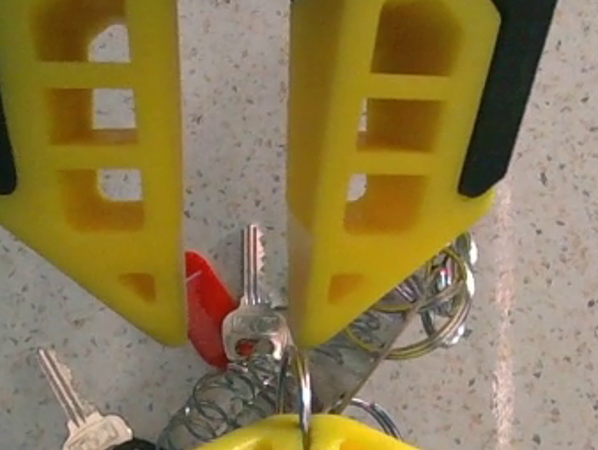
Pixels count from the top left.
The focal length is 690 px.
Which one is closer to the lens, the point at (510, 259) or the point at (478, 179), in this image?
point at (478, 179)
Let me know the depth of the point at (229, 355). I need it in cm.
25.4
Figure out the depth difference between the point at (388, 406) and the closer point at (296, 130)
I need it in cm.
15.3
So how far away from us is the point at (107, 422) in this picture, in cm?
25.3
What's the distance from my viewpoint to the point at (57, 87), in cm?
8.0
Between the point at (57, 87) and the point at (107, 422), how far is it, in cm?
19.8
